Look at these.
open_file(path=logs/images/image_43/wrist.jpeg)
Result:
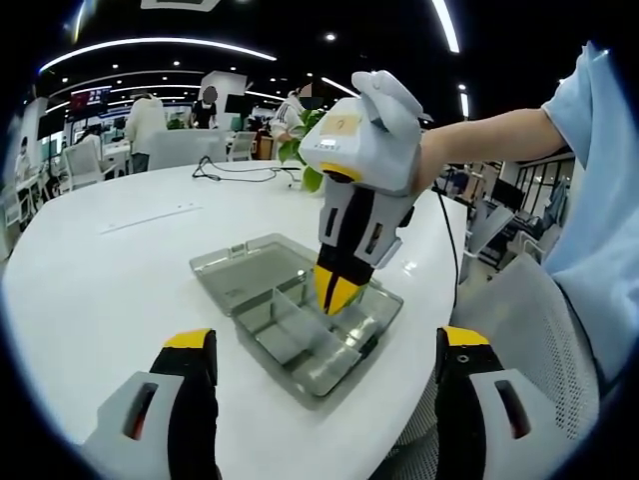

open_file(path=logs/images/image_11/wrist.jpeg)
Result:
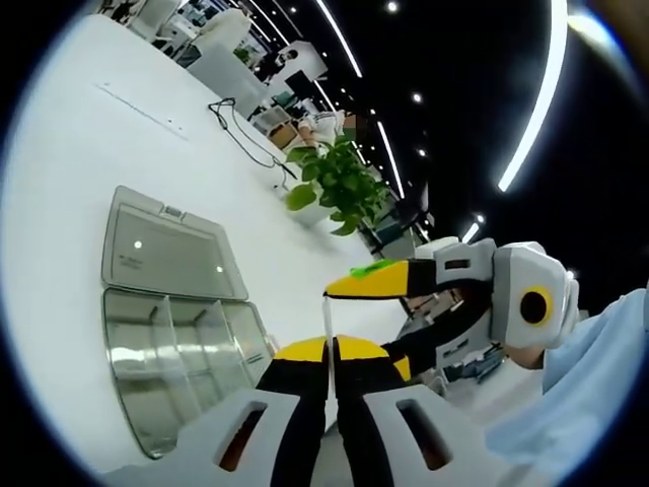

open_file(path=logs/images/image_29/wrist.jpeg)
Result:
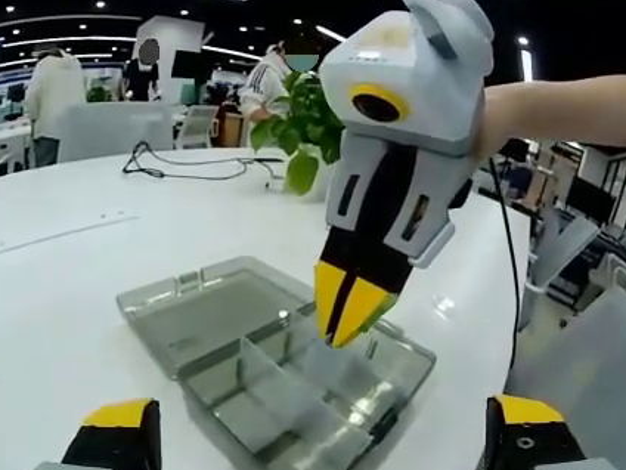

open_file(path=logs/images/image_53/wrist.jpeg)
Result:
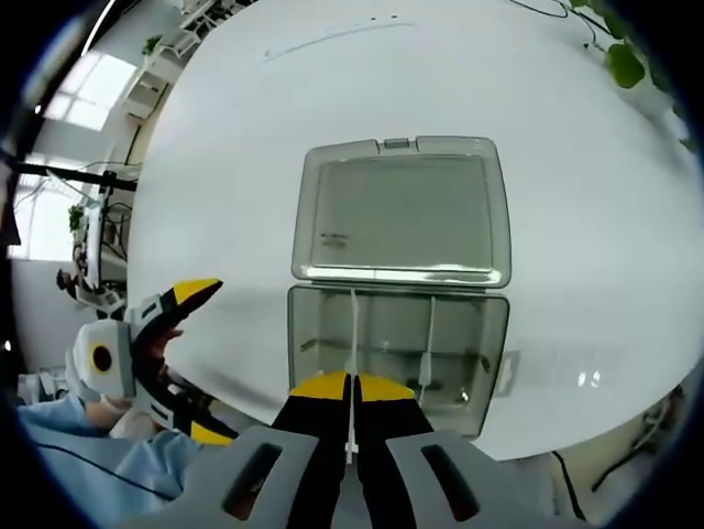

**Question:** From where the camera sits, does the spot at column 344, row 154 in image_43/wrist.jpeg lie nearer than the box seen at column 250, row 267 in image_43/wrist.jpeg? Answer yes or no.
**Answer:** yes

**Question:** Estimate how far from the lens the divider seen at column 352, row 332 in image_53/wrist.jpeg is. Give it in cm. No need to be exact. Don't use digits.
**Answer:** twenty centimetres

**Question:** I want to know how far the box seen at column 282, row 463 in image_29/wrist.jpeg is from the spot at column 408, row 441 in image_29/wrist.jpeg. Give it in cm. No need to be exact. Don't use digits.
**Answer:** ten centimetres

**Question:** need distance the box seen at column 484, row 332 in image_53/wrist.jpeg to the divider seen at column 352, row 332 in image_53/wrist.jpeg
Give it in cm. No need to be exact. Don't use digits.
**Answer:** twelve centimetres

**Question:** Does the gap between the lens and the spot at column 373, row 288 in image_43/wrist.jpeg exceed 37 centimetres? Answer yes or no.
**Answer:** no

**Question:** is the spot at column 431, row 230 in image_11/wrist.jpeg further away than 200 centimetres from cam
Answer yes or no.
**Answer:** yes

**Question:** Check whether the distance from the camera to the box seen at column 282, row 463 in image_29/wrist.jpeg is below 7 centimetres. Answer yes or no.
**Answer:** no

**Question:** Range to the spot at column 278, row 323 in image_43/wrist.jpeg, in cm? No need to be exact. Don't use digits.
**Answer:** twenty-three centimetres

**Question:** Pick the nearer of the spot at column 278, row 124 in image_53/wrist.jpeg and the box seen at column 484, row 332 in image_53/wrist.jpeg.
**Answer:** the box seen at column 484, row 332 in image_53/wrist.jpeg

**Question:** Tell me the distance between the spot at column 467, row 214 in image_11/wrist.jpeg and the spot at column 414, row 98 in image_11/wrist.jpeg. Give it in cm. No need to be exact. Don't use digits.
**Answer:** two hundred fifty-nine centimetres

